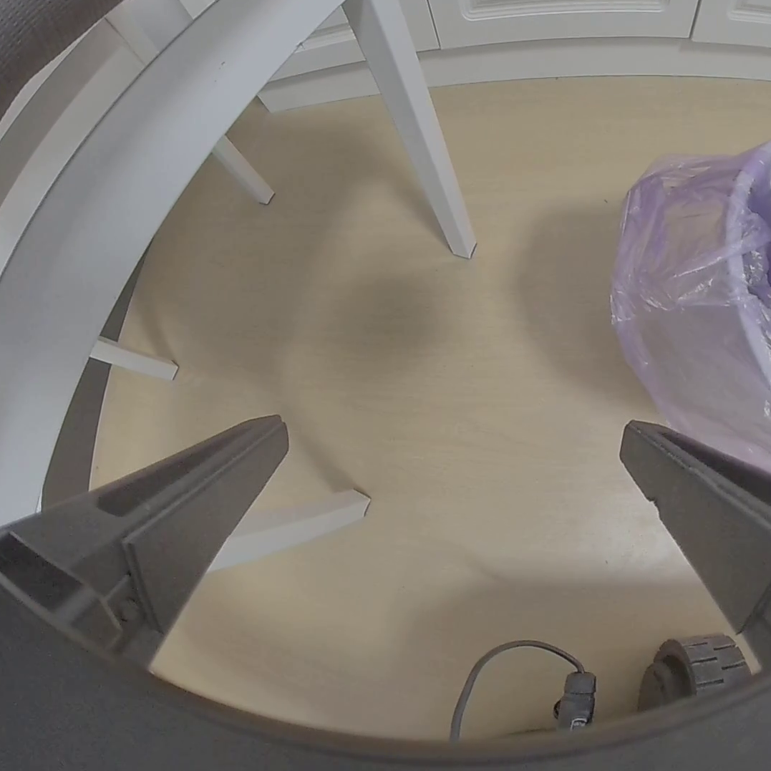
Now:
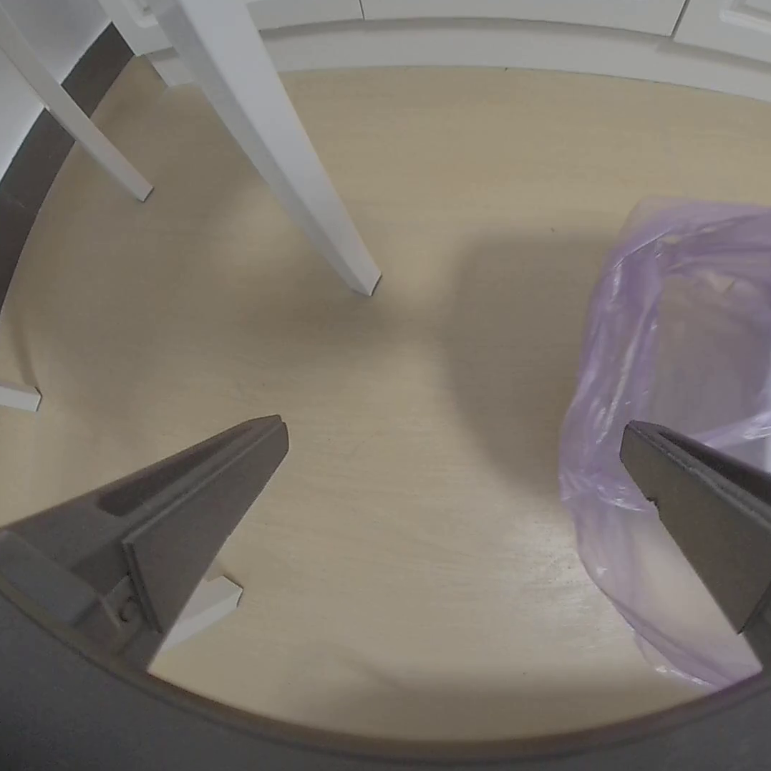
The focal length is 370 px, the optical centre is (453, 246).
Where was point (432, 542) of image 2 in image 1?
[526, 443]
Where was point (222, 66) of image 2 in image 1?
[406, 92]
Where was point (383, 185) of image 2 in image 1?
[469, 177]
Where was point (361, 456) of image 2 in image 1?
[468, 377]
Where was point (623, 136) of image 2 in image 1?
[657, 125]
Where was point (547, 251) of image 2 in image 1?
[601, 218]
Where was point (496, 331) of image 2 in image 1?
[566, 278]
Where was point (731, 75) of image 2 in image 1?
[747, 63]
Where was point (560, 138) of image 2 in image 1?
[605, 131]
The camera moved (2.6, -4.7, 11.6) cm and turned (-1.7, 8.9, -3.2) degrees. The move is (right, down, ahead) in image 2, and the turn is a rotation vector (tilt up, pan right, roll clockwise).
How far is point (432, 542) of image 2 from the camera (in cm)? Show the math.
In image 1: (526, 443)
Lens distortion: too large to triangulate
Depth by eye ≈ 25.8 cm
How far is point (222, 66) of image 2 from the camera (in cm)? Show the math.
In image 1: (406, 92)
Lens distortion: too large to triangulate
Depth by eye ≈ 12.2 cm
